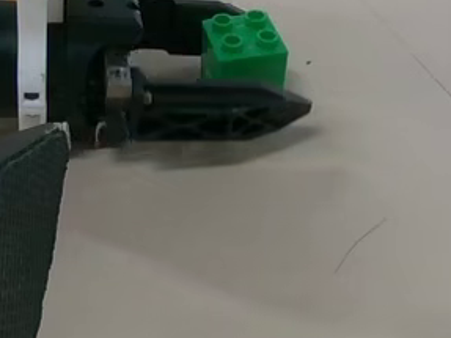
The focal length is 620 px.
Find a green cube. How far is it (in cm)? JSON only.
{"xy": [244, 47], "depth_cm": 26.4}
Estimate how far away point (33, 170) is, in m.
0.08
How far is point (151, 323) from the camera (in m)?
0.20
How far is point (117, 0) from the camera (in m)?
0.24
